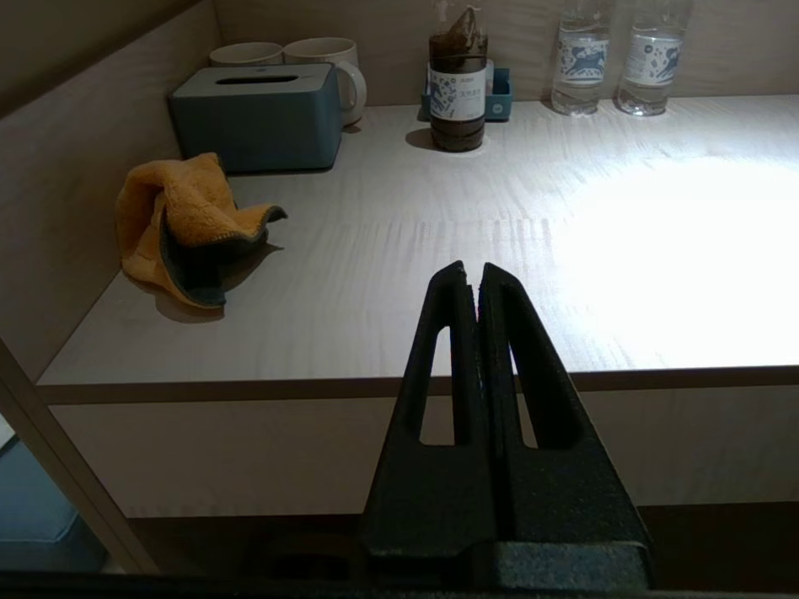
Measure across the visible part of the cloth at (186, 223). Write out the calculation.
True span: about 12.1 cm
Edge pixels: (146, 281), (223, 173)
Apparent span = sqrt((223 - 146)^2 + (281 - 173)^2) = 133 px
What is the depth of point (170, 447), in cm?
40.9
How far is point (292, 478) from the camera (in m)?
0.43
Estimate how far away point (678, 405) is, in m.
0.39
